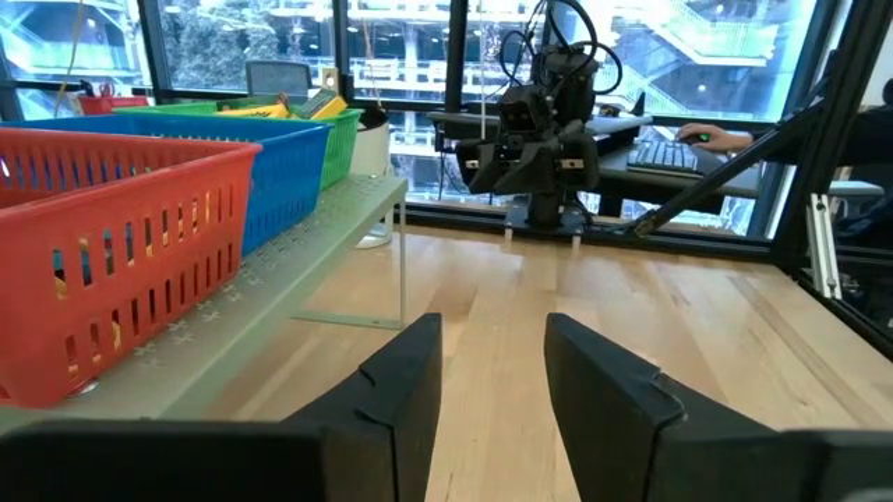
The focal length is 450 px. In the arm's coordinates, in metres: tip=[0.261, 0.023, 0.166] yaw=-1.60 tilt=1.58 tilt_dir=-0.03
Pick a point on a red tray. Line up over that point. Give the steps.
Red tray: at (113, 244)
Going straight down, the gripper lands: below the image
Error right in the image ≈ -0.112 m
Error up in the image ≈ 0.030 m
Image right, in the arm's axes = (cos(yaw), sin(yaw)) = (cos(-1.60), sin(-1.60)) = (-0.029, -1.000)
Image up, in the arm's axes = (-sin(yaw), cos(yaw)) = (1.000, -0.029)
Move = error right × image right + error up × image up = -0.112 × (-0.029, -1.000) + 0.030 × (1.000, -0.029) = (0.033, 0.111) m
Target = tip + move = (0.261, 0.023) + (0.033, 0.111) = (0.294, 0.134) m
Length of the move = √(0.033² + 0.111²) = 0.116 m
Already lined up (within 0.02 m)? 0.116 ≥ 0.02, so no
